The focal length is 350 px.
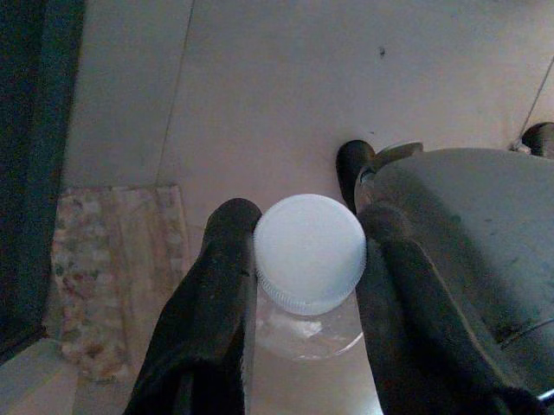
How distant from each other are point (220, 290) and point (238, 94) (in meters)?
0.586

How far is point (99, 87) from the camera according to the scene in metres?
0.628

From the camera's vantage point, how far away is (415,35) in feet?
1.834

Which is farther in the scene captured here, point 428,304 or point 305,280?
point 305,280

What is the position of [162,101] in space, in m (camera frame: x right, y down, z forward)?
(-0.212, -0.186, 0.622)

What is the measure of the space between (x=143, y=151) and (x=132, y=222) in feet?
0.451

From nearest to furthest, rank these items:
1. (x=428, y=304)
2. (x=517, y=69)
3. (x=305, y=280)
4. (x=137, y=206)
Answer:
(x=428, y=304) → (x=305, y=280) → (x=517, y=69) → (x=137, y=206)

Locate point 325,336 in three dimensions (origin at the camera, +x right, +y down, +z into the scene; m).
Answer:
(0.013, 0.039, 0.104)

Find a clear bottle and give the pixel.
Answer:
(310, 285)

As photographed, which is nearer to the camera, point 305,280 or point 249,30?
point 305,280

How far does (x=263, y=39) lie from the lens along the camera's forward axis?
0.584 metres

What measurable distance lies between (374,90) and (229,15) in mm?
270

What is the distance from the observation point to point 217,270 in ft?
0.224

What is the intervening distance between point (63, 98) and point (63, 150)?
0.095 meters

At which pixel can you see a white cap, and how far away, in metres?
(310, 250), 0.084 metres

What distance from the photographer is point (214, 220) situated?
0.091 m

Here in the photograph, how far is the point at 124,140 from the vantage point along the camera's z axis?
2.125 feet

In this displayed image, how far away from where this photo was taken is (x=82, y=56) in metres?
0.617

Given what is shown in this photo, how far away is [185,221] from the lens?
0.670 metres
